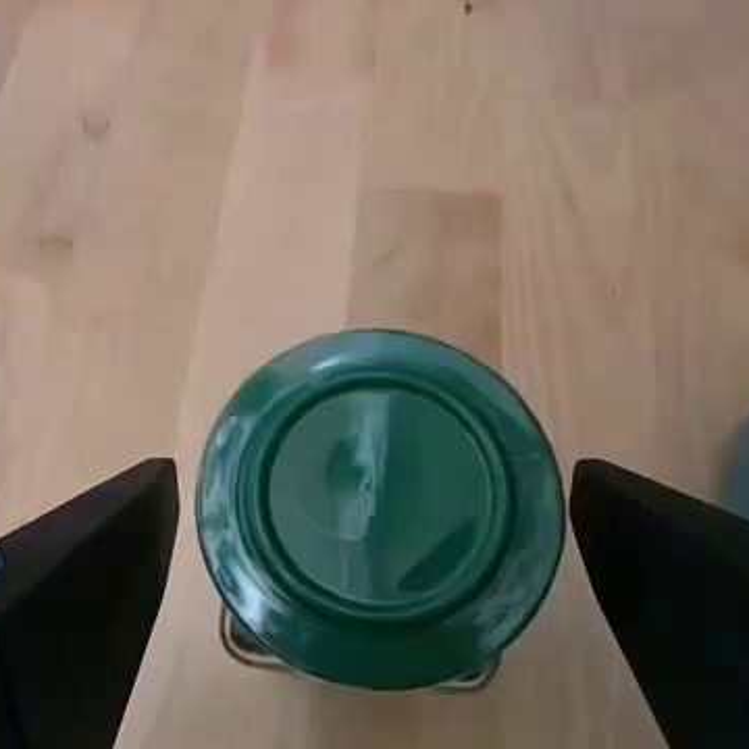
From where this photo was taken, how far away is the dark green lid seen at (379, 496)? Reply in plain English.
Close to 8.0 centimeters.
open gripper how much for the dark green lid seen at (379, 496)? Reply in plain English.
Roughly 4.4 centimeters.
